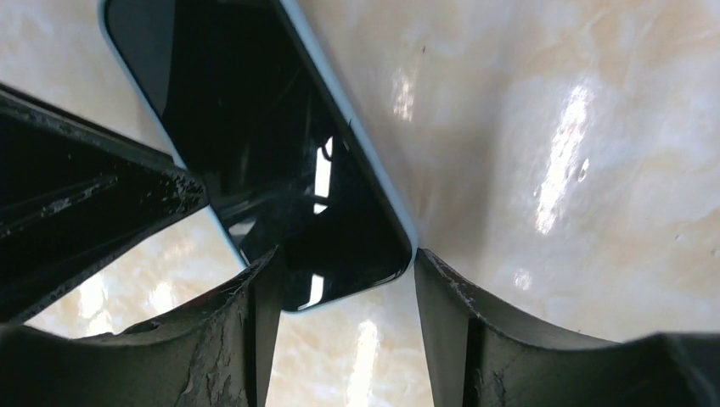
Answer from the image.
Is the point at (178, 209) at less than 100 mm from the camera?
nope

checking depth order, the point at (24, 137) or the point at (399, 375) nearer the camera?
point at (24, 137)

Given the point at (199, 258) and the point at (160, 37), return the one closer to the camera.
point at (160, 37)

